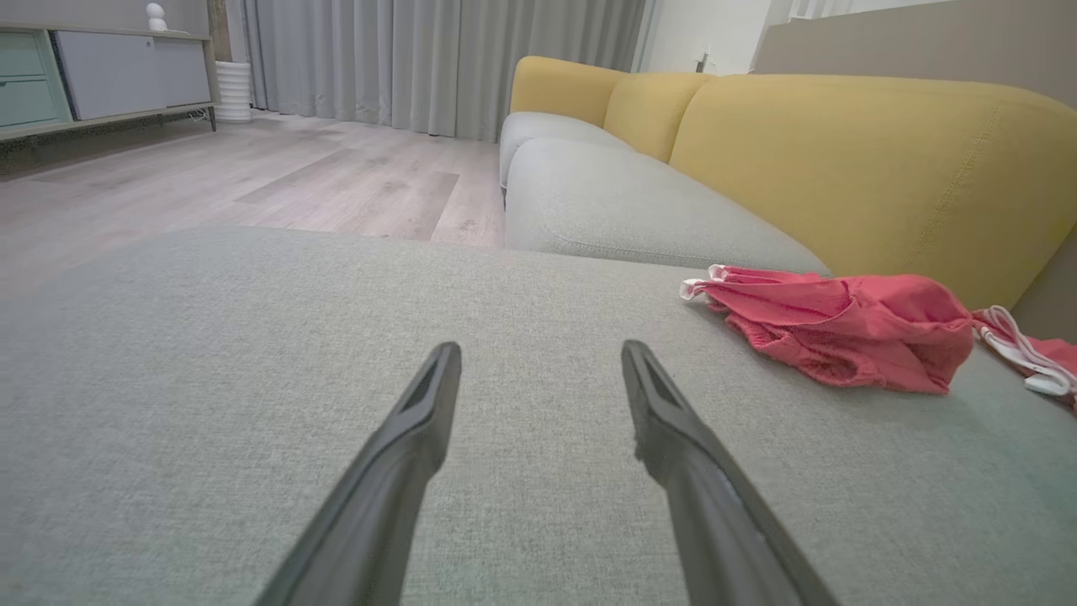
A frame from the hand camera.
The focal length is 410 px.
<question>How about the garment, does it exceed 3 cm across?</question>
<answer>Yes</answer>
